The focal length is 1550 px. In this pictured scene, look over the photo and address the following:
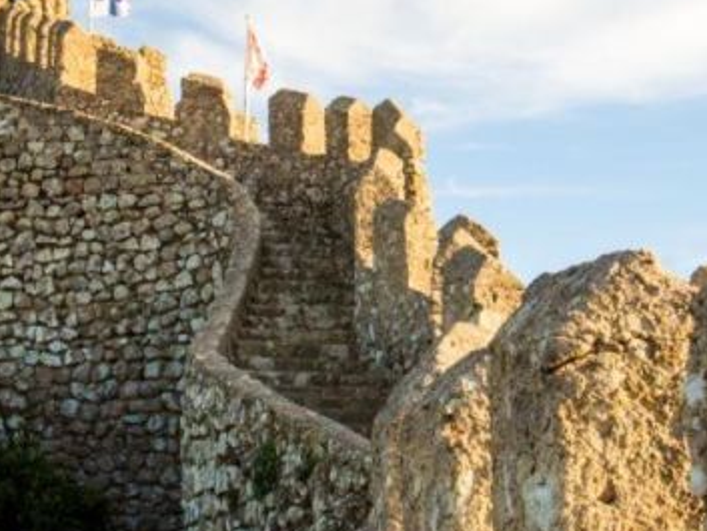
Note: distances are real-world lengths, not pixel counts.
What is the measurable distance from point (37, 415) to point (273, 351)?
126 inches

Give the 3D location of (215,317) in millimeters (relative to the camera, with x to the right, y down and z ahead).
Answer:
(-1322, 499, 14821)

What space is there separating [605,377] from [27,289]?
45.9 feet

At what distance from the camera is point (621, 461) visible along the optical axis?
356 cm

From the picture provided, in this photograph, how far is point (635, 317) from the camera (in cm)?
368

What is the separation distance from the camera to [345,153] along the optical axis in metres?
17.8

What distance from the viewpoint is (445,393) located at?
501cm

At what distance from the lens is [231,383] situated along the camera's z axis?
12.8 metres

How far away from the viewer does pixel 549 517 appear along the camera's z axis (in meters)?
3.59

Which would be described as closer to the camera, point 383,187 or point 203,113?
point 383,187

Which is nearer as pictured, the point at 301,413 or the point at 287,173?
the point at 301,413

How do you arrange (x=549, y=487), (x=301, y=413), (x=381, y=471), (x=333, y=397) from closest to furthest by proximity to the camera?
1. (x=549, y=487)
2. (x=381, y=471)
3. (x=301, y=413)
4. (x=333, y=397)

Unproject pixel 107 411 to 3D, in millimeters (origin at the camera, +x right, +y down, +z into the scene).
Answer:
(-2602, 1545, 16372)

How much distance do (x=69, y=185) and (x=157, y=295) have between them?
1.67 m

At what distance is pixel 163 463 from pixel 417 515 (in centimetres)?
1108

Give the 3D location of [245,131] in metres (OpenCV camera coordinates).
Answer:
(-1.43, -1.77, 20.49)

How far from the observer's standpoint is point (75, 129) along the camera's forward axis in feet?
56.3

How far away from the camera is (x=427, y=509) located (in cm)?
510

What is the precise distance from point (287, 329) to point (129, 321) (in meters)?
2.25

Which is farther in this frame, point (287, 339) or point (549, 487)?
point (287, 339)

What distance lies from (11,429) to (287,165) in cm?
428

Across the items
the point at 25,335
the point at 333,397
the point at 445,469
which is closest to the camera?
the point at 445,469

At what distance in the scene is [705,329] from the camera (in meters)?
2.62
